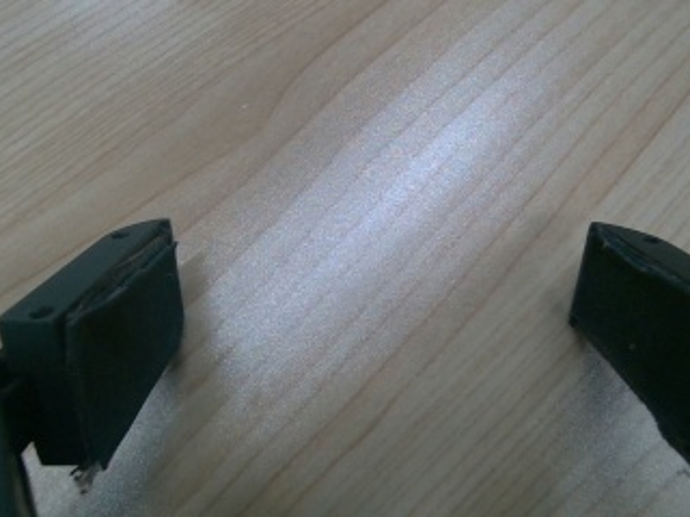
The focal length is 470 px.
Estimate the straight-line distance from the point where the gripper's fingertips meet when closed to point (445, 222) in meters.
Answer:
0.019

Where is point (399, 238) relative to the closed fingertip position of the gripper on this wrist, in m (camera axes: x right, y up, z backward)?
(0.007, 0.000, -0.001)

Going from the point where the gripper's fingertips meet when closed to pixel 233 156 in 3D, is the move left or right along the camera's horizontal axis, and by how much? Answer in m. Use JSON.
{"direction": "left", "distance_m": 0.032}

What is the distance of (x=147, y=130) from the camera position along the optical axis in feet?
0.376

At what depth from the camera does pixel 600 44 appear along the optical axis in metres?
0.126

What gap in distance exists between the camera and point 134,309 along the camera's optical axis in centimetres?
7.5

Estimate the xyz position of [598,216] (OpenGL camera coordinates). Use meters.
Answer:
(0.061, 0.010, -0.111)

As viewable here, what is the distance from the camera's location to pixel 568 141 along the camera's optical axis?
0.384 ft

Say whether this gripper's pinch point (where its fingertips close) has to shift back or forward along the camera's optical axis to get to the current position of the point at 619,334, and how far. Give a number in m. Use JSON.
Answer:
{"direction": "back", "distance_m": 0.027}

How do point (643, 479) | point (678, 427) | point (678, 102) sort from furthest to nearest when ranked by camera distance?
point (678, 102)
point (643, 479)
point (678, 427)

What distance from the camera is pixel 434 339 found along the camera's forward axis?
0.333ft

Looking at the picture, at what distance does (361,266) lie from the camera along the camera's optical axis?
0.348ft

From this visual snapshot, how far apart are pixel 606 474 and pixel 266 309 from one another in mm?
78

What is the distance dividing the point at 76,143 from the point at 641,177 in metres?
0.139

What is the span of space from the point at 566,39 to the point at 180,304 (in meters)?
0.121

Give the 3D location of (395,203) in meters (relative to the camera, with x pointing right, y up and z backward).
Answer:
(0.012, 0.013, -0.111)

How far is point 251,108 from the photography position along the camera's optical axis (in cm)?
11.7

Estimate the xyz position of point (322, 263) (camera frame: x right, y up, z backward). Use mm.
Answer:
(-5, -1, -106)

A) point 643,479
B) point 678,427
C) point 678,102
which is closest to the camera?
point 678,427

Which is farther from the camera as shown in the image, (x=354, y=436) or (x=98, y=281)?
(x=354, y=436)

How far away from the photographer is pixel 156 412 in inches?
3.76

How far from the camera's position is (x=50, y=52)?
12.1 centimetres

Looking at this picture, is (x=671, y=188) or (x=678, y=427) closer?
(x=678, y=427)

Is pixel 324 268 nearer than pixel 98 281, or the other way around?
pixel 98 281

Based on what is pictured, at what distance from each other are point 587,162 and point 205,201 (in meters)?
0.094

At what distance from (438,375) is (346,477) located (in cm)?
2.8
